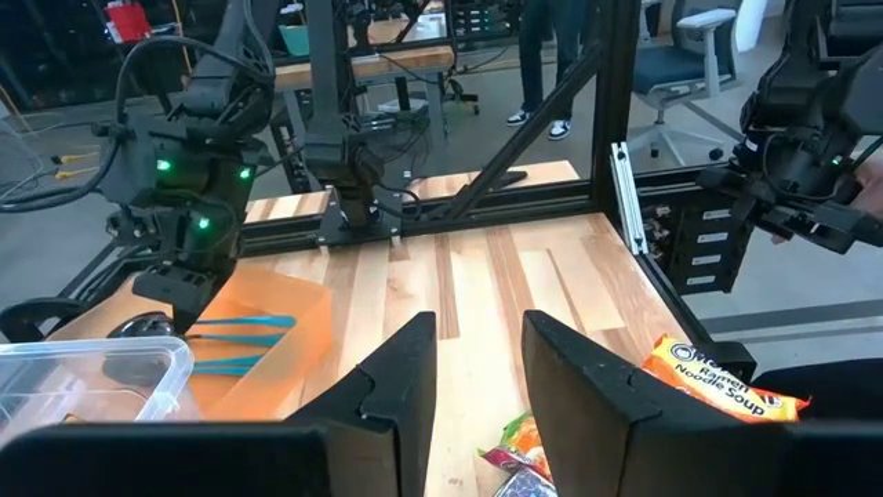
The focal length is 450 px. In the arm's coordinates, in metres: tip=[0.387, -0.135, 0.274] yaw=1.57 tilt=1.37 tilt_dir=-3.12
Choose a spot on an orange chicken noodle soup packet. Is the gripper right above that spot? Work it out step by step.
Orange chicken noodle soup packet: pixel (679, 365)
Spot straight below the gripper: below the image
Offset right in the image ≈ 0.171 m
Offset up in the image ≈ 0.200 m
Image right, in the arm's axes = (cos(yaw), sin(yaw)) = (cos(1.57), sin(1.57)) = (0.001, 1.000)
Image up, in the arm's axes = (-sin(yaw), cos(yaw)) = (-1.000, 0.001)
Move = offset right × image right + offset up × image up = 0.171 × (0.001, 1.000) + 0.200 × (-1.000, 0.001) = (-0.200, 0.171) m
Target = tip + move = (0.387, -0.135) + (-0.200, 0.171) = (0.187, 0.036) m
Length of the move = √((-0.200)² + 0.171²) = 0.263 m
Lined up (within 0.02 m)? 0.263 ≥ 0.02, so no
